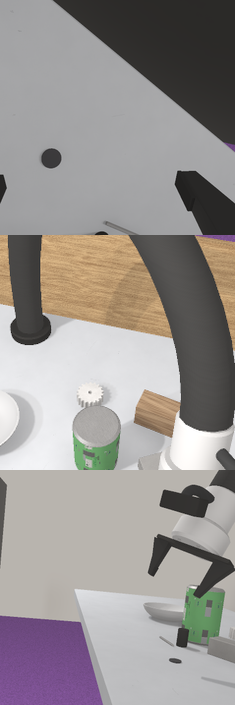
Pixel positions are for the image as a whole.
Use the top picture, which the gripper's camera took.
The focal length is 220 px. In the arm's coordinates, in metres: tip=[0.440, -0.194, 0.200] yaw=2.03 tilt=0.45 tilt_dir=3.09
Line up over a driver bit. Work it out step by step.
Driver bit: at (120, 228)
Where the gripper would land: (61, 137)
Error right in the picture: about 0.059 m
Error up in the picture: about -0.102 m
Picture right, in the arm's axes = (cos(yaw), sin(yaw)) = (cos(2.03), sin(2.03)) = (-0.443, 0.896)
Picture up, in the arm's axes = (-sin(yaw), cos(yaw)) = (-0.896, -0.443)
Move = error right * picture right + error up * picture up = 0.059 * (-0.443, 0.896) + (-0.102) * (-0.896, -0.443) = (0.065, 0.098) m
Goal = tip + move = (0.440, -0.194) + (0.065, 0.098) = (0.505, -0.096) m
Distance to move = sqrt(0.065^2 + 0.098^2) = 0.118 m
Lined up to begin with (within 0.02 m)? 0.118 >= 0.02, so no
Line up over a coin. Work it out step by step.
Coin: at (51, 158)
Where the gripper would land: (61, 137)
Error right in the picture: about -0.011 m
Error up in the picture: about -0.019 m
Picture right, in the arm's axes = (cos(yaw), sin(yaw)) = (cos(2.03), sin(2.03)) = (-0.443, 0.896)
Picture up, in the arm's axes = (-sin(yaw), cos(yaw)) = (-0.896, -0.443)
Move = error right * picture right + error up * picture up = -0.011 * (-0.443, 0.896) + (-0.019) * (-0.896, -0.443) = (0.022, -0.001) m
Goal = tip + move = (0.440, -0.194) + (0.022, -0.001) = (0.462, -0.195) m
Distance to move = sqrt(0.022^2 + (-0.001)^2) = 0.022 m
Lined up to begin with (within 0.02 m)? 0.022 >= 0.02, so no
